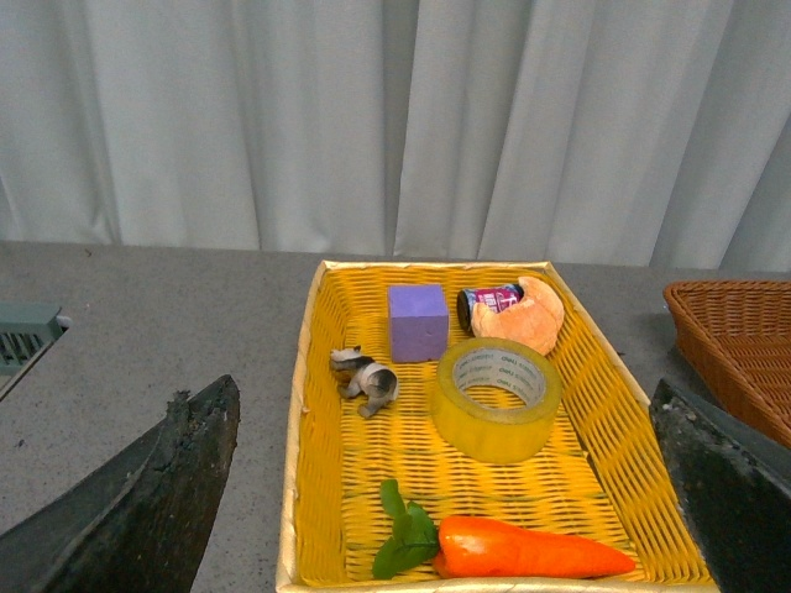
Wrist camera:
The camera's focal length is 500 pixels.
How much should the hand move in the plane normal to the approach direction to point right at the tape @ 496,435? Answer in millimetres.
right: 72, then down: 224
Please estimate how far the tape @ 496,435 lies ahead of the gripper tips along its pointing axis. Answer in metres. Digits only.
0.21
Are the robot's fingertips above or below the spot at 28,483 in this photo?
above
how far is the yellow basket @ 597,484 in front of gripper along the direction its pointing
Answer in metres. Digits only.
0.19
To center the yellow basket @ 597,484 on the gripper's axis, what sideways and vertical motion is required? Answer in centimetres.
right: 16, then down: 26
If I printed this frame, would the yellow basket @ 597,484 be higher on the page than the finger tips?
no
